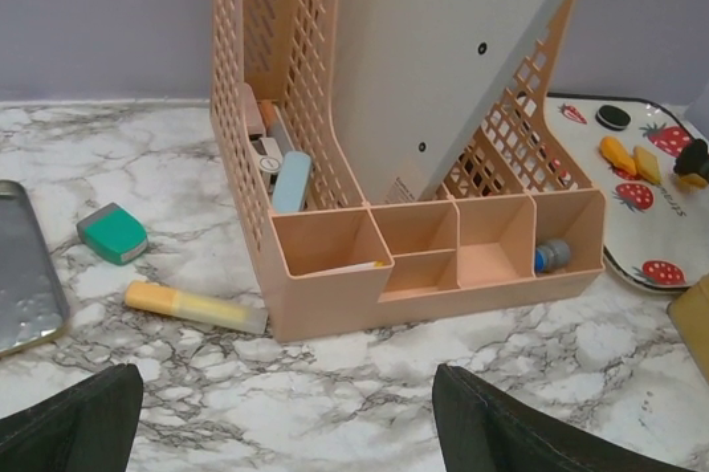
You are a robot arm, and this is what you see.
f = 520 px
**Question:** If detections are sorted by top-left-origin y in descending order, which comes first, the teal eraser near column 292, row 183 or the yellow marker near column 153, row 298?
**Answer:** the yellow marker

**Question:** To swap the teal eraser near column 292, row 183 and the yellow marker near column 153, row 298, which way should someone at the camera slide the yellow marker near column 153, row 298, left or right?
**Answer:** right

**Question:** Which of the two gets the larger horizontal pixel coordinate, the teal eraser near column 292, row 183 or the green eraser near column 111, row 232?
**Answer:** the teal eraser

**Question:** In a NumPy image array indexed as img[row, col] with row 0 at the top, is the row index of the teal eraser near column 292, row 183 larger than that of the yellow marker near column 153, row 298?
**Answer:** no

**Question:** From the camera's point of view, which way should the gripper move to get away from the yellow marker near column 153, row 298, right or left?
**Answer:** right

